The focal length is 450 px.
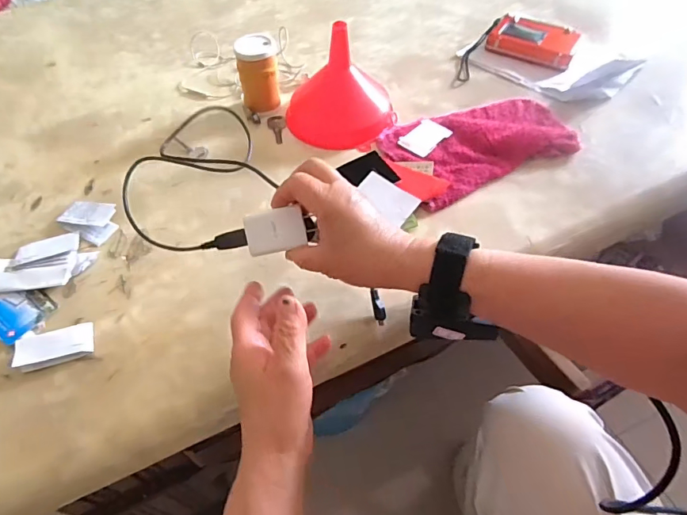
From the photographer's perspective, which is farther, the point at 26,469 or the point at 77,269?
the point at 77,269

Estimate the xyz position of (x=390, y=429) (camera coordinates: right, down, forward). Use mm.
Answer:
(128, 485, 1292)

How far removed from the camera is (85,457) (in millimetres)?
354

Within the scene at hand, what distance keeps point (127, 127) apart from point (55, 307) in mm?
284

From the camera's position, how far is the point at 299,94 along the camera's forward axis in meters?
0.581

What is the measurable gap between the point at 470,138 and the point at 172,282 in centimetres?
38.2

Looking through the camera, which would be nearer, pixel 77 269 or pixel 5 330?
pixel 5 330

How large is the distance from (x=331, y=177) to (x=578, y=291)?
0.191 meters

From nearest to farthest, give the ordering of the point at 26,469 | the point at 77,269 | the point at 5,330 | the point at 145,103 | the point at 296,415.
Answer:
1. the point at 296,415
2. the point at 26,469
3. the point at 5,330
4. the point at 77,269
5. the point at 145,103

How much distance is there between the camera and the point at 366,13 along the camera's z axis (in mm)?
783

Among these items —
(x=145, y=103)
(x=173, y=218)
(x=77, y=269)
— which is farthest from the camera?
(x=145, y=103)

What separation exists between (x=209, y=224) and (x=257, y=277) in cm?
9.4

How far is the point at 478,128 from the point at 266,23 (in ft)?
1.462

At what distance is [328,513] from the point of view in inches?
52.10

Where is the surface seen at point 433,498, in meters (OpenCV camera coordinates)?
(0.230, 0.631, 1.211)

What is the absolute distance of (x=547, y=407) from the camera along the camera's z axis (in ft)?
1.447

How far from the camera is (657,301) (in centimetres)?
27.9

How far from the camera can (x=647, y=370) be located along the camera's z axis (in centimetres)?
29.0

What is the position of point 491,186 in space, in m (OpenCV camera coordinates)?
(0.165, -0.080, 0.528)

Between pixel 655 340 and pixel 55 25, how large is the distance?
3.158 ft

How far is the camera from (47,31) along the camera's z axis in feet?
2.492

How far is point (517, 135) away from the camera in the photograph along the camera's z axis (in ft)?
1.779

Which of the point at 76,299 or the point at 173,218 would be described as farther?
the point at 173,218
